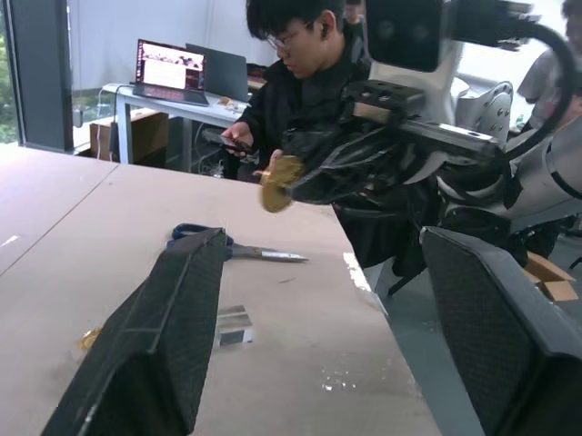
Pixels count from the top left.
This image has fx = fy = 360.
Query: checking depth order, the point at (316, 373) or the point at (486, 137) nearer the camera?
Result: point at (486, 137)
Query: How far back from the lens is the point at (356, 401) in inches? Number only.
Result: 10.9
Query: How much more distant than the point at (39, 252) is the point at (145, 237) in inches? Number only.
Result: 2.4
